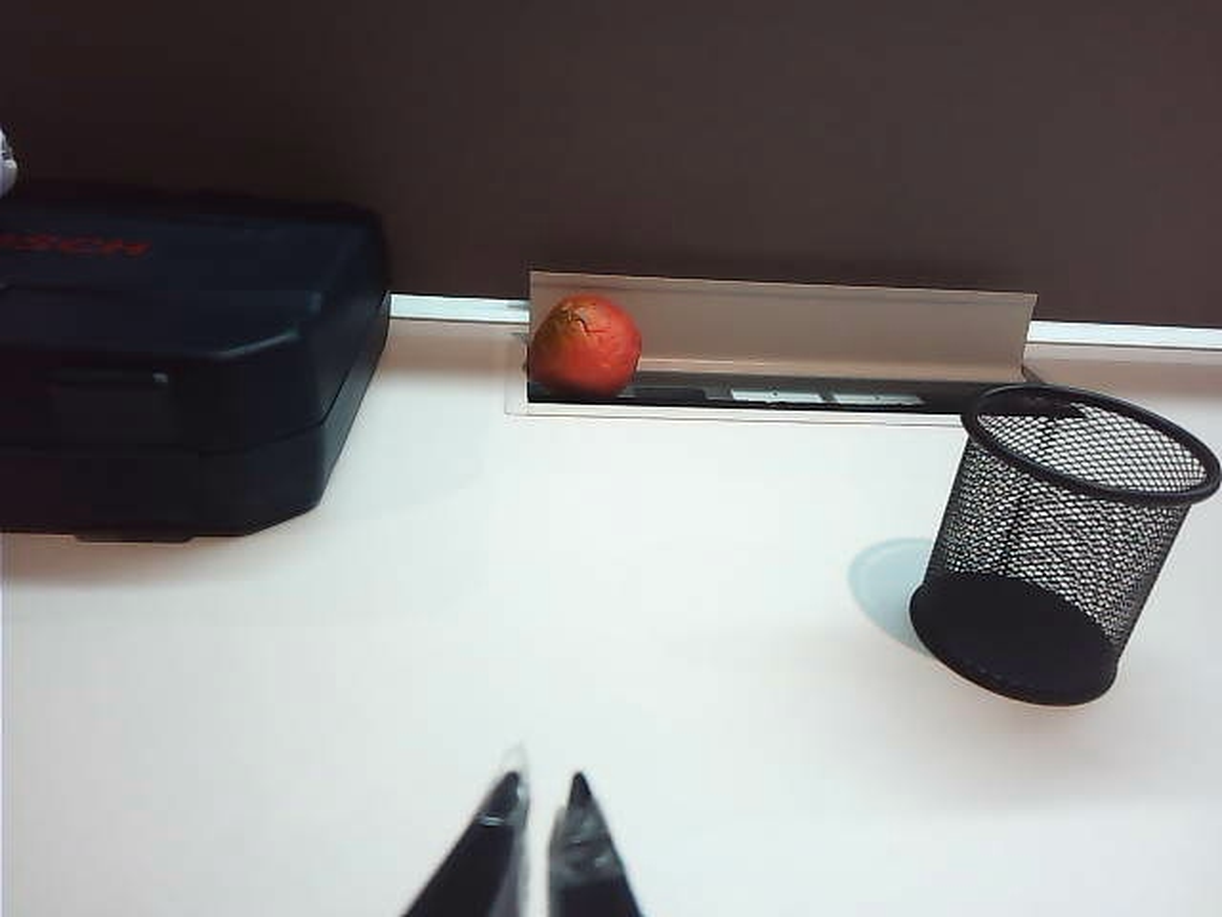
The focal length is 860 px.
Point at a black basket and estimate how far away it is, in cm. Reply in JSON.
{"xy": [1075, 488], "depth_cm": 29.5}
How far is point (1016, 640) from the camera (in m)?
0.347
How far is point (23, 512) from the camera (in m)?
0.381
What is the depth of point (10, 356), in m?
0.344
